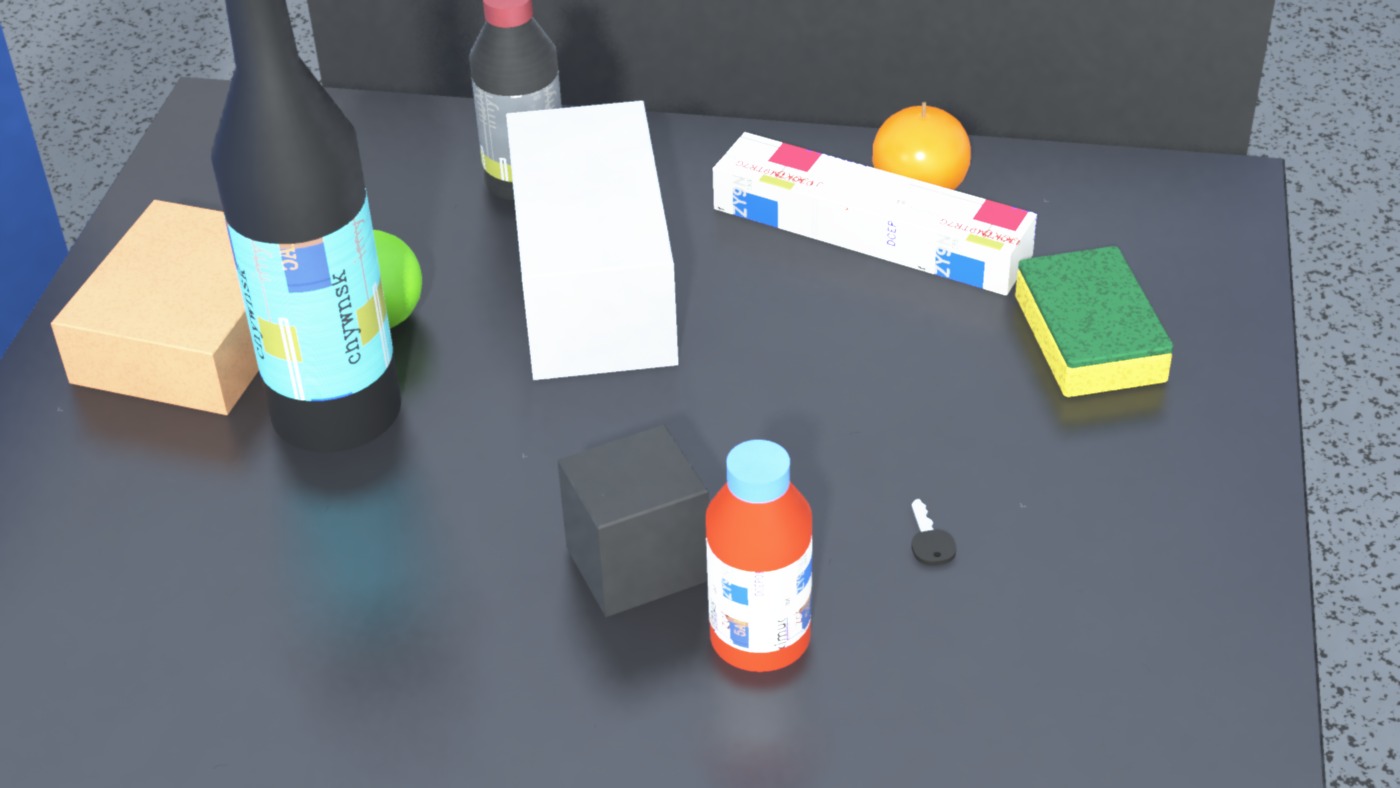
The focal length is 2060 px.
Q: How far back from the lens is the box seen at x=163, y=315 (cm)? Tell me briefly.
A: About 119.3 centimeters from the camera.
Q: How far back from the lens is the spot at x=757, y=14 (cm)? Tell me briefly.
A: About 167.4 centimeters from the camera.
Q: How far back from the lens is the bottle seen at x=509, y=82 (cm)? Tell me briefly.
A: About 128.5 centimeters from the camera.
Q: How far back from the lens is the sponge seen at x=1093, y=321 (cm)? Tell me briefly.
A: About 119.6 centimeters from the camera.
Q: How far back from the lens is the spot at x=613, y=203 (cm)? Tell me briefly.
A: About 121.1 centimeters from the camera.
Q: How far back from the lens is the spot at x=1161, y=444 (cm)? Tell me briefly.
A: About 115.9 centimeters from the camera.
